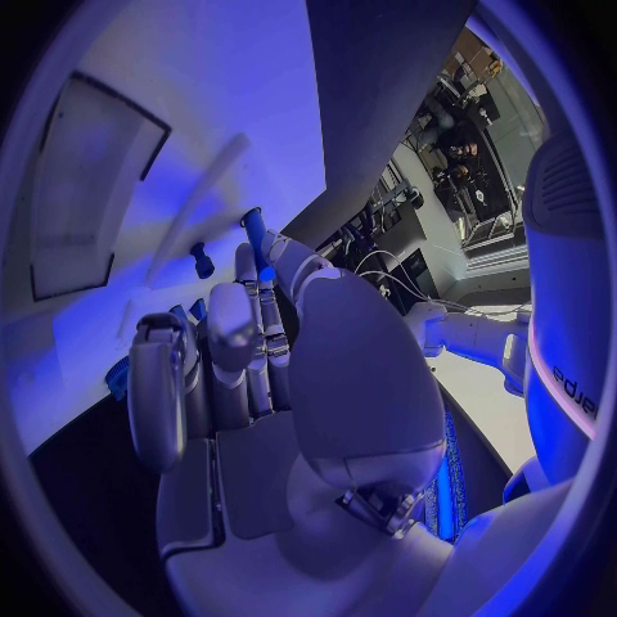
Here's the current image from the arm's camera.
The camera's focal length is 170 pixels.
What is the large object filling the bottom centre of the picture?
It is a robotic hand with jointed fingers.

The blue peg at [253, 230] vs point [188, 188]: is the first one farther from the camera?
yes

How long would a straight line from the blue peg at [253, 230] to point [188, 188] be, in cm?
around 5.9 cm

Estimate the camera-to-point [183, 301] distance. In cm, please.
around 16.4 cm

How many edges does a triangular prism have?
A triangular prism has nine edges.

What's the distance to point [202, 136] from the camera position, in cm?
around 5.7 cm

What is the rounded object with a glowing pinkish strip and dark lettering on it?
It looks like part of a robot's body.

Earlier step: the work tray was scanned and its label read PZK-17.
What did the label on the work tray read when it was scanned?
PZK-17

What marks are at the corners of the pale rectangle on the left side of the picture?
Dark, angular corner marks

